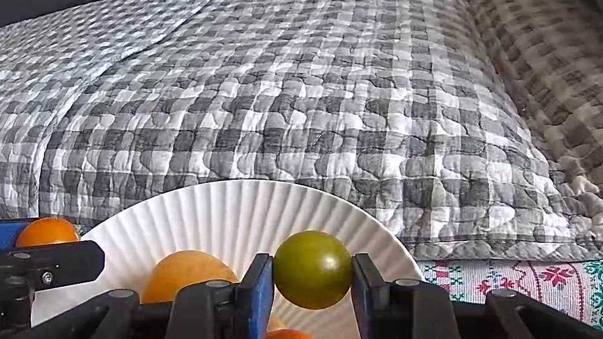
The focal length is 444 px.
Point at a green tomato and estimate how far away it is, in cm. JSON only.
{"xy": [313, 276], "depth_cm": 13.0}
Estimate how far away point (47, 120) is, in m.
0.311
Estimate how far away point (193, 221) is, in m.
0.246
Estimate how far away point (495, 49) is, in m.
0.438
